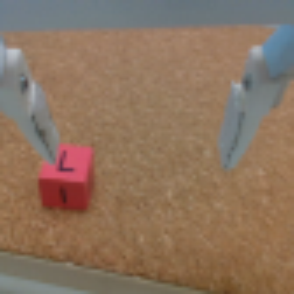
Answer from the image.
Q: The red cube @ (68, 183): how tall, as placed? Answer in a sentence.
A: In this pose, the height of the red cube @ (68, 183) is 0.036 m.
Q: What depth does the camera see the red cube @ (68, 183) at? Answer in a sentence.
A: The estimated depth of the red cube @ (68, 183) from the camera is 0.271 m.
